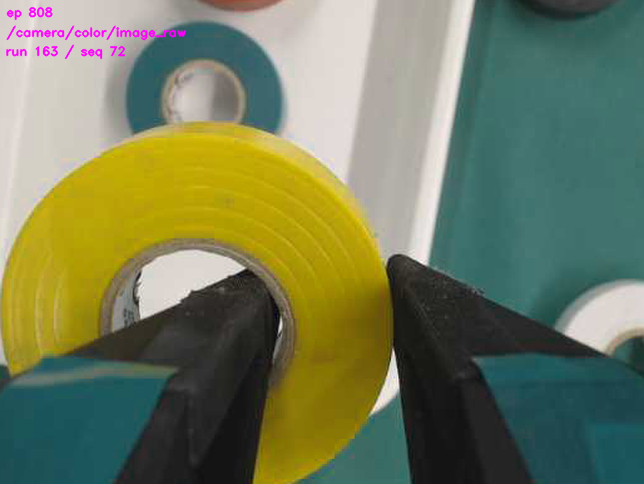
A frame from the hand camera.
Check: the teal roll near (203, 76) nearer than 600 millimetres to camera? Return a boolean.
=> true
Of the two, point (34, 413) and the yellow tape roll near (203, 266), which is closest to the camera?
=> Of point (34, 413) and the yellow tape roll near (203, 266), nearest the camera position is point (34, 413).
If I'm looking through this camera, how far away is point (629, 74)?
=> Seen from the camera, point (629, 74) lies at a depth of 376 millimetres.
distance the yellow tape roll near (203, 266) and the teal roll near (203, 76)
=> The estimated distance from the teal roll near (203, 76) to the yellow tape roll near (203, 266) is 90 millimetres.
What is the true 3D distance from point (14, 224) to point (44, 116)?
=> The direct distance between point (14, 224) and point (44, 116) works out to 54 millimetres.
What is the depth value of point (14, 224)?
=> Point (14, 224) sits 389 millimetres from the camera.
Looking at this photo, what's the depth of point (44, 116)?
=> The range from the camera to point (44, 116) is 386 millimetres.
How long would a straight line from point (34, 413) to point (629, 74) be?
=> Measured in 3D, the distance from point (34, 413) to point (629, 74) is 348 millimetres.
